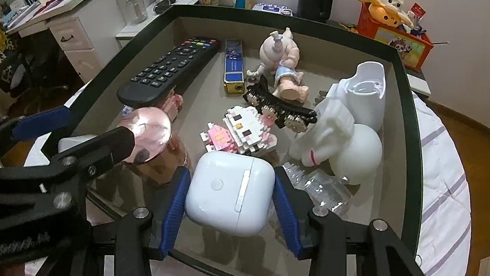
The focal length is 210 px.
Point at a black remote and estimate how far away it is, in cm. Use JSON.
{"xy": [180, 66], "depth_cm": 19.9}
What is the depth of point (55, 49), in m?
1.17
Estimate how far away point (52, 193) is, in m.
0.05
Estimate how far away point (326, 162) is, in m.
0.15
